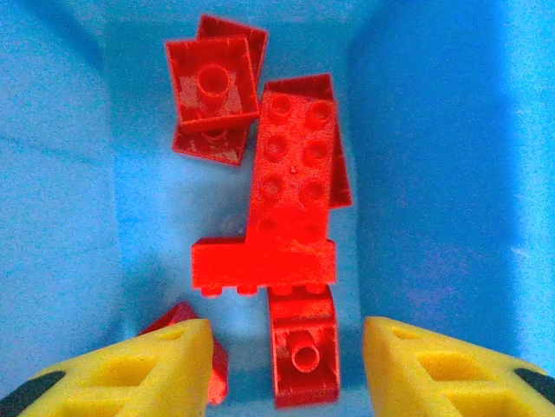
Which object lies further away from the lens, the red bricks at (290, 174) or the point at (373, 334)?
A. the red bricks at (290, 174) B. the point at (373, 334)
A. the red bricks at (290, 174)
Give me the range from the camera to the point at (87, 194).
A. 154 mm B. 298 mm
A. 154 mm
Estimate how far from the lens the point at (157, 355) is.
A. 255 mm B. 166 mm C. 107 mm D. 70 mm
D. 70 mm
Can you see whether the point at (511, 157) or the point at (196, 216) is farther from the camera?
A. the point at (511, 157) B. the point at (196, 216)
B. the point at (196, 216)
What distance is the point at (310, 230) from the camera at?
A. 54 mm B. 143 mm C. 33 mm D. 88 mm
B. 143 mm
How far off is the point at (525, 248) from whoever took this picture?
A. 81 mm B. 37 mm C. 8 mm D. 17 mm
A. 81 mm
Now find how far the red bricks at (290, 174) is from the point at (87, 194).
A. 94 mm B. 62 mm
A. 94 mm
